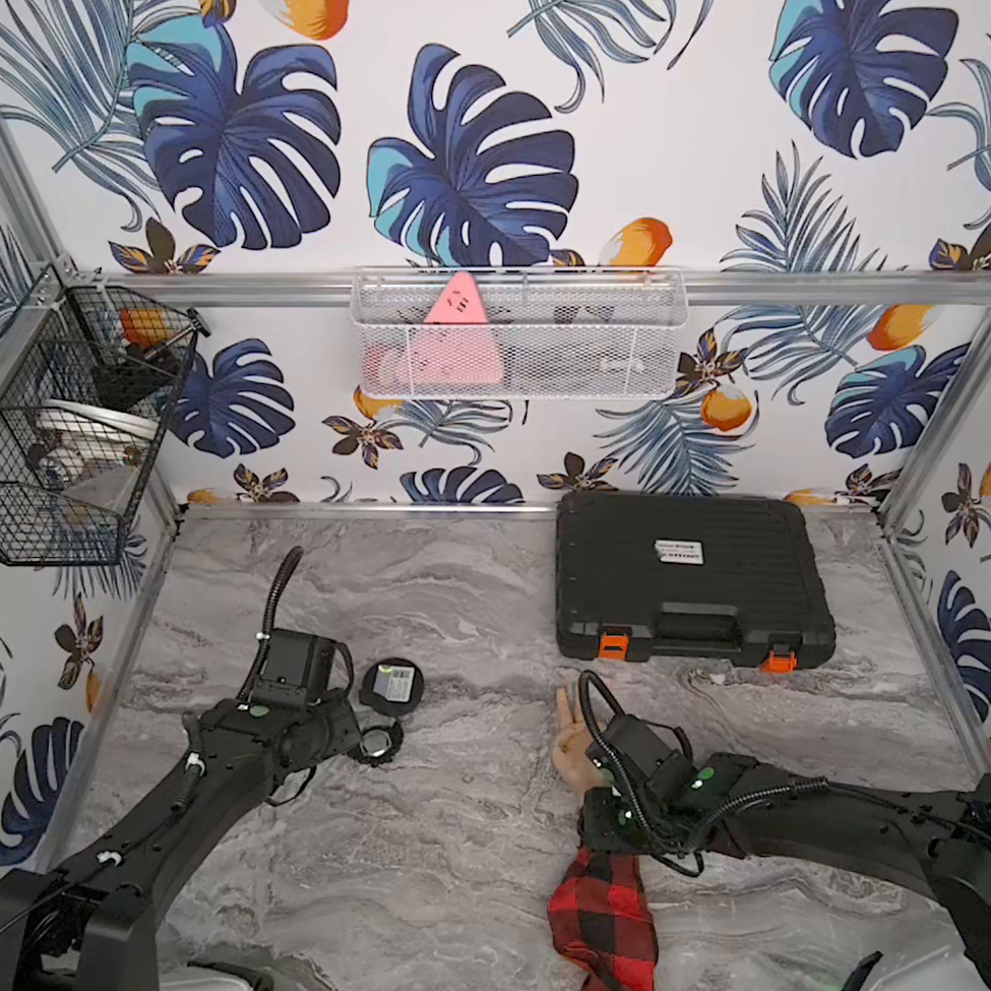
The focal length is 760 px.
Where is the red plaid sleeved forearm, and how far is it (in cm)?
(600, 912), 80.6 cm
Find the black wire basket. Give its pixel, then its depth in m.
(45, 457), 0.853 m
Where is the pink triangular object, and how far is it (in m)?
(457, 332), 0.941 m
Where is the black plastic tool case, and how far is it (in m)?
(717, 578), 1.065 m
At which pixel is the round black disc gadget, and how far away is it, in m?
(393, 686), 1.013 m
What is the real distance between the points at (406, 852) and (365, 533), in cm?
52.6
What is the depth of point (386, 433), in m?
1.170
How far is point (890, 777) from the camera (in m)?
0.955
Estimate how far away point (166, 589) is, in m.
1.140
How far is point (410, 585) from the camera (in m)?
1.146
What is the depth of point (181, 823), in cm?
50.7
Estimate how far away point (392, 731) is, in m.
0.967
